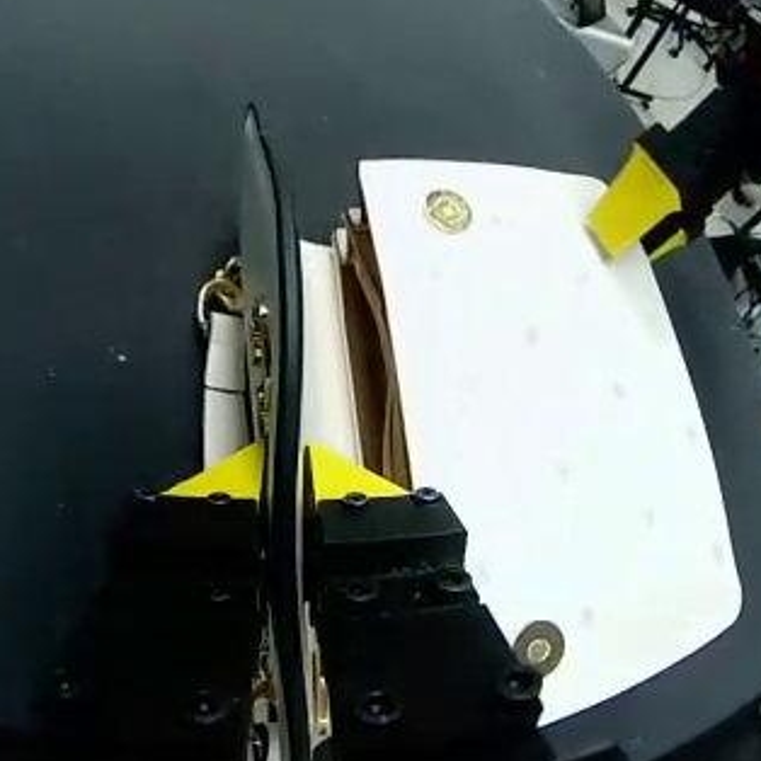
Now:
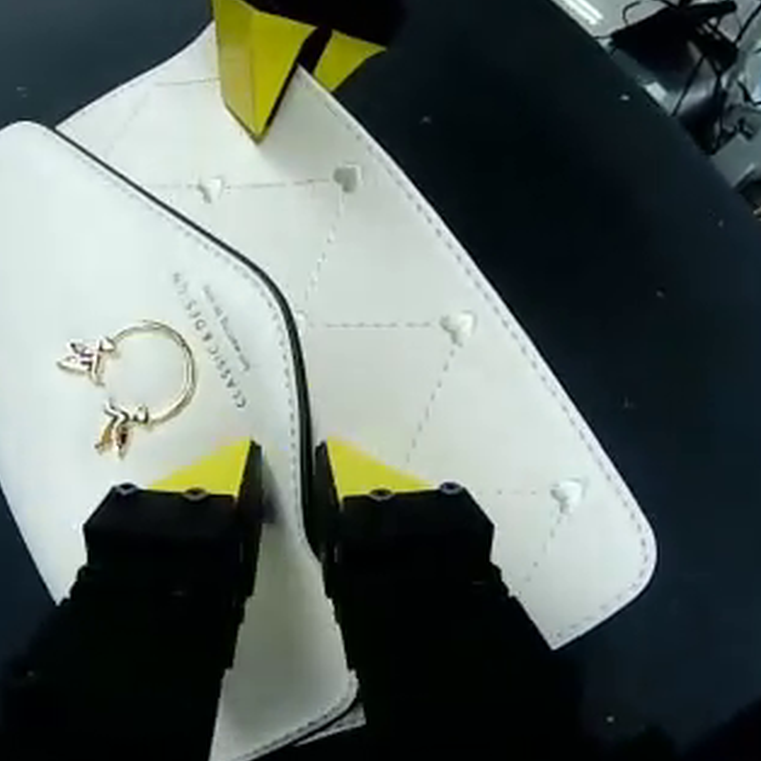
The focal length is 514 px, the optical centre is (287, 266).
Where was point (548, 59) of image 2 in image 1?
[695, 282]
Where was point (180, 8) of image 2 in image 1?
[467, 119]
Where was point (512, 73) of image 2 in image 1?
[674, 285]
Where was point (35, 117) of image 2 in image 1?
[340, 153]
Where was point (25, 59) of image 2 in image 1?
[322, 87]
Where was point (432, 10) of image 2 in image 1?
hidden
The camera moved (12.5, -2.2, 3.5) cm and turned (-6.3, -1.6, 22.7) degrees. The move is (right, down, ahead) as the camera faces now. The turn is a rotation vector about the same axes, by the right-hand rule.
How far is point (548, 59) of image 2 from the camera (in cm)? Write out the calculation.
Same point in image 1: (695, 282)
Lens distortion: too large to triangulate
Depth by eye ≈ 20.7 cm
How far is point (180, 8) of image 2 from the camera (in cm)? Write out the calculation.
Same point in image 1: (467, 119)
Lens distortion: too large to triangulate
Depth by eye ≈ 24.2 cm
